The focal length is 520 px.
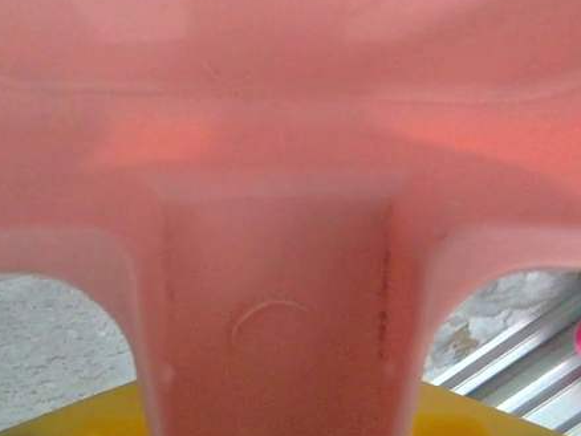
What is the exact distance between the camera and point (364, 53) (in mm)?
70

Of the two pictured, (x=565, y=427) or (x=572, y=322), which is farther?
(x=565, y=427)

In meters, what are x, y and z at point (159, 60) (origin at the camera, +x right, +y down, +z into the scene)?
(-0.018, -0.022, 0.070)

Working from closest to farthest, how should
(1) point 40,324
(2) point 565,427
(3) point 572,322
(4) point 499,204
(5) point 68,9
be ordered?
(4) point 499,204
(5) point 68,9
(1) point 40,324
(3) point 572,322
(2) point 565,427

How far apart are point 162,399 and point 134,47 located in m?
0.046

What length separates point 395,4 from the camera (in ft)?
0.229

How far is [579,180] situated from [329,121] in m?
0.027

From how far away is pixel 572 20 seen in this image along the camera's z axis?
2.68 inches

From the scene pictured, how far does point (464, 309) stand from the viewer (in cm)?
27.9

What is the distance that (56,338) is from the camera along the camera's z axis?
245 millimetres

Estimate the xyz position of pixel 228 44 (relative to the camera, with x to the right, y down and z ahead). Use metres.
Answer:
(-0.009, -0.024, 0.070)

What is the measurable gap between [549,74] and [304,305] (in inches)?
1.74

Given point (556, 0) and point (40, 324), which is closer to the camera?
point (556, 0)

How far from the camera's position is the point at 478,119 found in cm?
6.3

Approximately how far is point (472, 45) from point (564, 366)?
0.285 meters

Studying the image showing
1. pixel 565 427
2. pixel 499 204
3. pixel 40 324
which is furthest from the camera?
pixel 565 427

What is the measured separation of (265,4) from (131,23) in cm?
1.9

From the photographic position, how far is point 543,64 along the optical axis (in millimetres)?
68

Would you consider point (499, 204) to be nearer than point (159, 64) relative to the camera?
Yes

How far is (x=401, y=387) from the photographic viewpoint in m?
0.054

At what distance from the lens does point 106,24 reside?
7.0cm

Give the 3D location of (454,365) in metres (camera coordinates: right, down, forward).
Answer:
(0.088, 0.079, 0.288)

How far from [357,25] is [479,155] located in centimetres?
2.7
